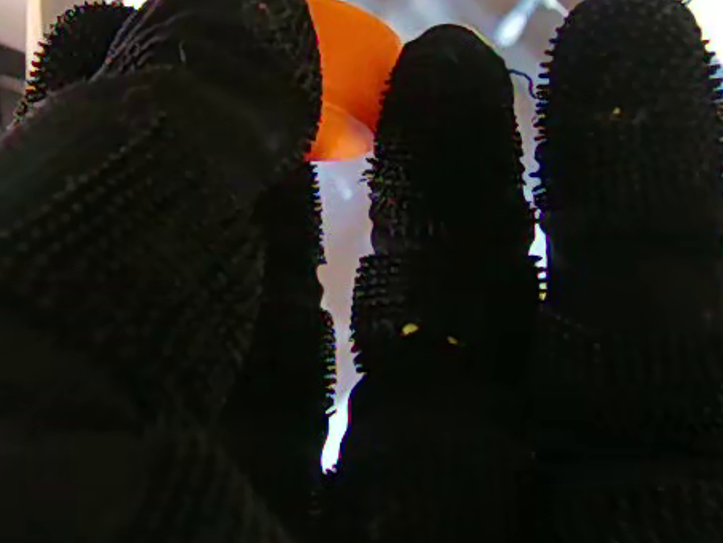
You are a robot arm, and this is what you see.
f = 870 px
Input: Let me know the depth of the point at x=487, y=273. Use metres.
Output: The depth is 0.129 m.
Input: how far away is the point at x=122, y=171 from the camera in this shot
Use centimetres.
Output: Maybe 6.7 cm.
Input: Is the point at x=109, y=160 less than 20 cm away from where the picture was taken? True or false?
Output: true
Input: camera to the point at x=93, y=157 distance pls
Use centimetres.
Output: Roughly 6.7 cm from the viewpoint.
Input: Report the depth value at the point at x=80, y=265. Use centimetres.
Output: Roughly 6.2 cm from the viewpoint.
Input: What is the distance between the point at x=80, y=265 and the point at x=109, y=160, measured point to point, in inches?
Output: Just about 0.4 in.
